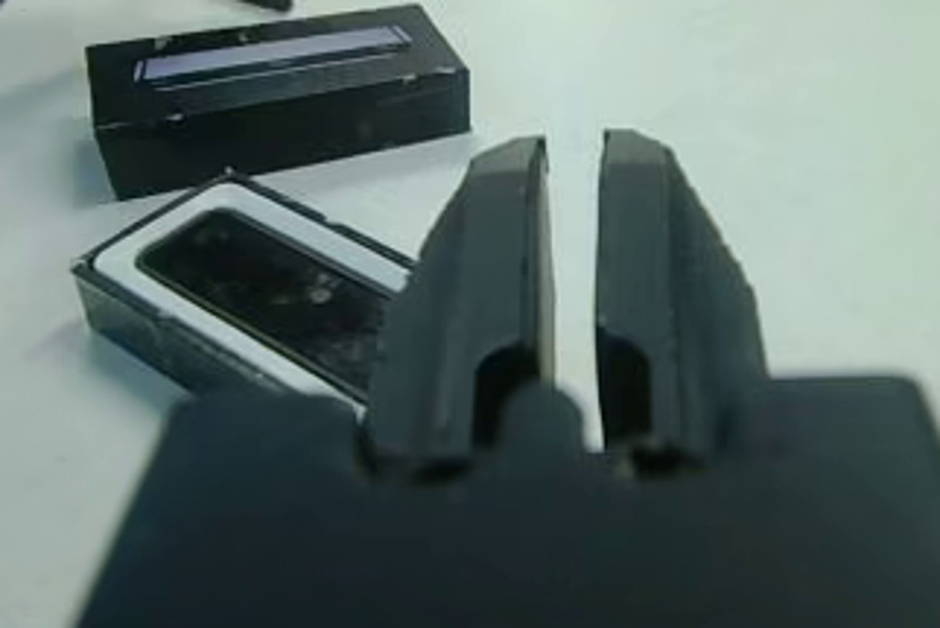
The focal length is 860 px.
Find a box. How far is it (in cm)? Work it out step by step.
Position in the image: (290, 94)
Opposite edges: (96, 124), (466, 75)
Apparent size = √((466 - 96)² + (124 - 75)²) = 373 px
Physical size ≈ 11.1 cm
Distance = focal length × physical size / apparent size = 860 × 11.1 / 373 = 25.6 cm
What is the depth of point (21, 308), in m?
0.22
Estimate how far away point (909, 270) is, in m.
0.26
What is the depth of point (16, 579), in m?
0.17
